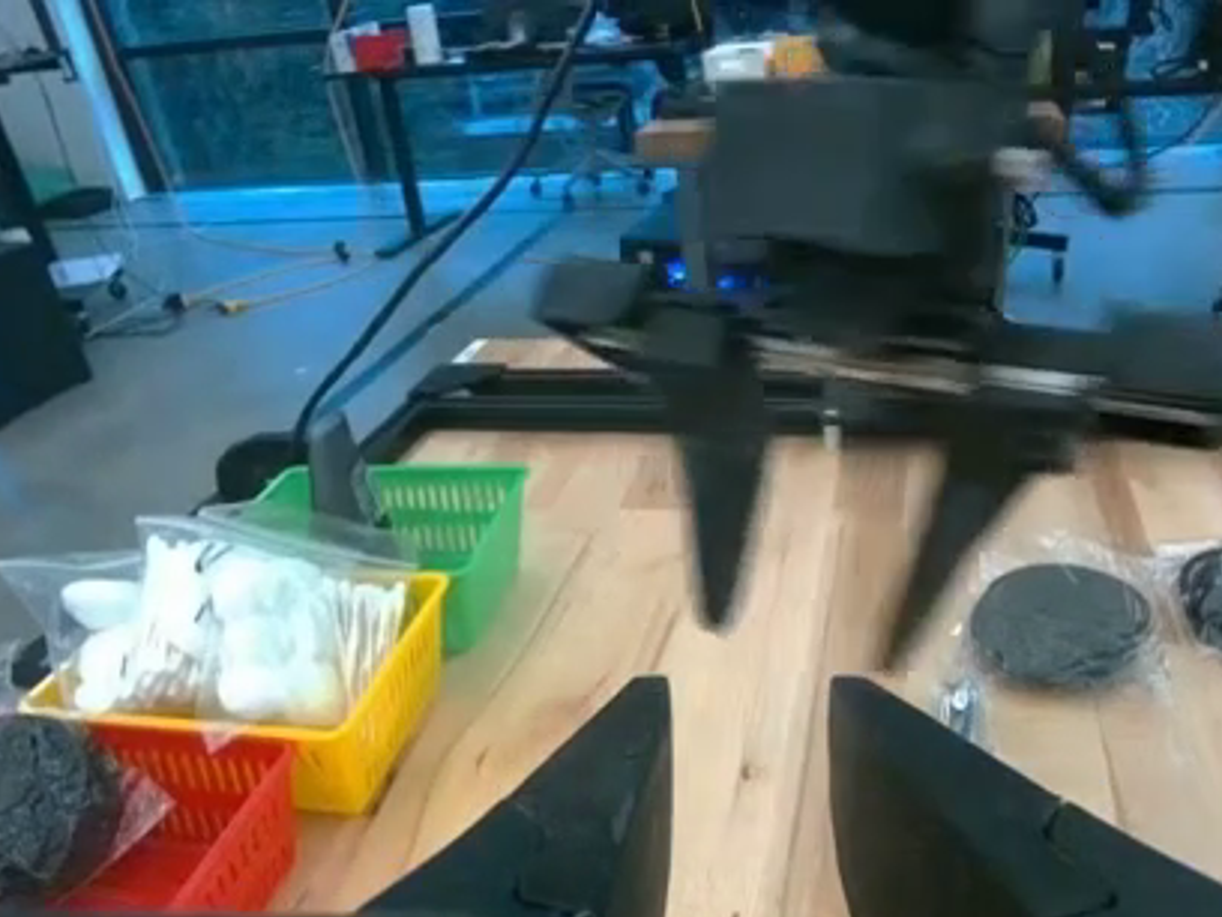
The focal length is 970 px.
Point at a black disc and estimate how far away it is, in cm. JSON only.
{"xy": [1064, 618], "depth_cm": 46.5}
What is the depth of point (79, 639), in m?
0.423
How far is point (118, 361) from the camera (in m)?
3.686
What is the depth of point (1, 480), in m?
2.841
